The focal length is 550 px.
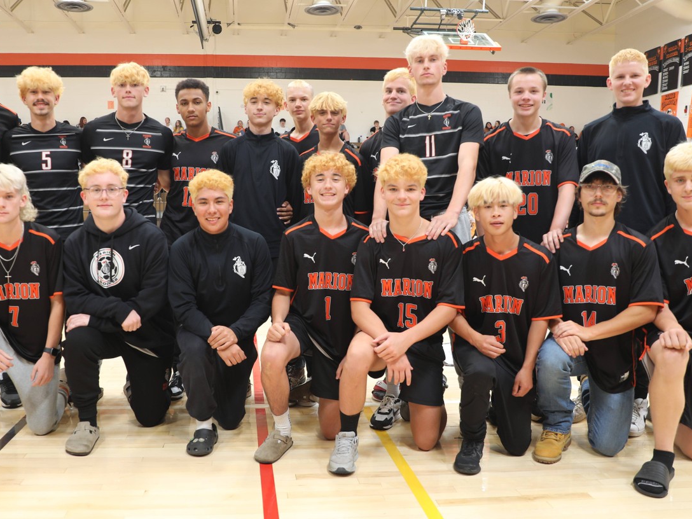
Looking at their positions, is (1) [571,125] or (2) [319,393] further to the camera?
(1) [571,125]

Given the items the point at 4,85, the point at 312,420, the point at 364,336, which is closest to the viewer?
the point at 364,336

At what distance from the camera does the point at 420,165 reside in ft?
10.5

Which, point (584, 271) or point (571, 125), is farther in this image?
point (571, 125)

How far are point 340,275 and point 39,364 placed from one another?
6.20 ft

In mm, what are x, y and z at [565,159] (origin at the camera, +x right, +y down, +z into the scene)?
(1470, -670, 3833)

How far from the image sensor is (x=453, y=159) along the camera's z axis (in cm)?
381

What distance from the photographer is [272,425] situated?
3.59 metres

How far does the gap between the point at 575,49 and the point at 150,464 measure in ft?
80.2

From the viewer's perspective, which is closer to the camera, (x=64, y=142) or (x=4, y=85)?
(x=64, y=142)

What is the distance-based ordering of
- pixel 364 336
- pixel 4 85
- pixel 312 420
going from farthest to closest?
1. pixel 4 85
2. pixel 312 420
3. pixel 364 336

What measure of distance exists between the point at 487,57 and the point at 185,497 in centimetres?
2249

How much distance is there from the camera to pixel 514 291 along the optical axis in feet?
10.6

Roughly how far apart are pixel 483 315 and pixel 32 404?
9.10ft

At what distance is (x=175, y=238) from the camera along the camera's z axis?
4206 millimetres

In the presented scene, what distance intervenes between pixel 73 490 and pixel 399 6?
790 inches

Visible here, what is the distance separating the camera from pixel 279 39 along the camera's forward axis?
2102 cm

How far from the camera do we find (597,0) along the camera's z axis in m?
18.5

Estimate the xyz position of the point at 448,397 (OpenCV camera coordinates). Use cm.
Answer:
(77, 105, 426)

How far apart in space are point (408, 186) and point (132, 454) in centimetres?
221

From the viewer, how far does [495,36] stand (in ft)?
73.8

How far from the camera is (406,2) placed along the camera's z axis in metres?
19.8

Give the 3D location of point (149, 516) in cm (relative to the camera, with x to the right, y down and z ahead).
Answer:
(-90, 118, 244)
